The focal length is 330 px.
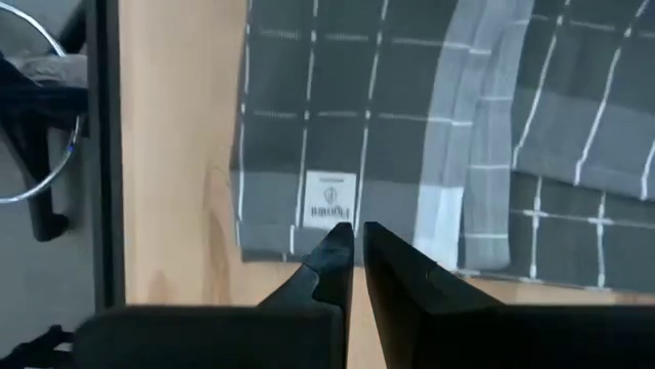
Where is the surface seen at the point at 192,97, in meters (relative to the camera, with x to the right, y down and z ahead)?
(-0.075, -0.048, 0.185)

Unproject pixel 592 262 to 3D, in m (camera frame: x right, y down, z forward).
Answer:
(0.138, 0.042, 0.171)

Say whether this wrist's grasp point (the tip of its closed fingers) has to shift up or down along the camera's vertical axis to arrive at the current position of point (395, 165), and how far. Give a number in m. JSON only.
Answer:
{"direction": "up", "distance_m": 0.028}

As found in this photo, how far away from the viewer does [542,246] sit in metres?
0.171

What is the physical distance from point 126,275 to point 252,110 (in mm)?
128

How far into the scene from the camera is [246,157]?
6.82 inches

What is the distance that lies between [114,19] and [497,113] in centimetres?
21.3

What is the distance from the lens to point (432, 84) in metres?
0.162

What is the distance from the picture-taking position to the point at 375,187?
6.69 inches

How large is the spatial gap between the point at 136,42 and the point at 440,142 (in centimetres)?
17.5

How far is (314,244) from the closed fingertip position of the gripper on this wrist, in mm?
71

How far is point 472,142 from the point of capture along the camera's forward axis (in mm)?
164

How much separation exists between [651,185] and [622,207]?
0.015m

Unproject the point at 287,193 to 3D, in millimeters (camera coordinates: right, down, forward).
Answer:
(-21, 5, 174)

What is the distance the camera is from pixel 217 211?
191 mm

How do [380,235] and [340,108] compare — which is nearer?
[380,235]

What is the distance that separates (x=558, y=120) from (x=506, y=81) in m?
0.032

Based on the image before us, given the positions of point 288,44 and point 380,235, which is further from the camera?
point 288,44

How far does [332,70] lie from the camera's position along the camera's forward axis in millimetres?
163

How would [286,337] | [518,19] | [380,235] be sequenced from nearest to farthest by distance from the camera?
[286,337] < [380,235] < [518,19]

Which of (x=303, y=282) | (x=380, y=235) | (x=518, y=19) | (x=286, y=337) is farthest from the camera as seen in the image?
(x=518, y=19)

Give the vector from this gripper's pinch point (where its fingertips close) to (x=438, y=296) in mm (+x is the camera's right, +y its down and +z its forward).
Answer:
(10, 2, -49)

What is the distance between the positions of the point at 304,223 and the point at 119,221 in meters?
0.113

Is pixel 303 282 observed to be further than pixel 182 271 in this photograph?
No

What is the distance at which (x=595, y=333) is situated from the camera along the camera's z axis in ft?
0.112

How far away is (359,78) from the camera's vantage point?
163 millimetres

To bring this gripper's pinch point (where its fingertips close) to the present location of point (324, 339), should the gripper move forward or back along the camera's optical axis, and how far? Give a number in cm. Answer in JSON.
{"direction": "back", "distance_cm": 7.5}
